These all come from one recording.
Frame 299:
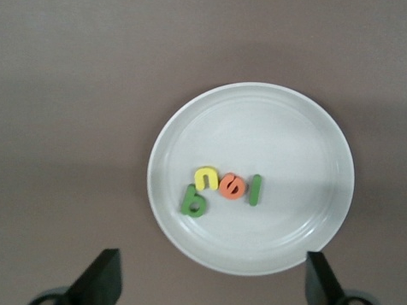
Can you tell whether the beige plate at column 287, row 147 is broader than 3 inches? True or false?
True.
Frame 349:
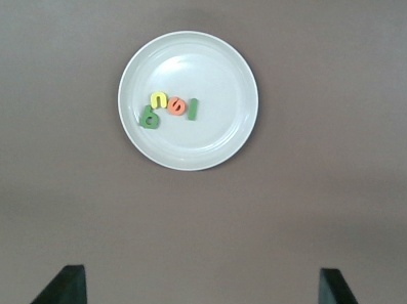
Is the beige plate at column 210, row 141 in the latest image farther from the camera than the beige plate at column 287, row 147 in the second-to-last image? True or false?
True.
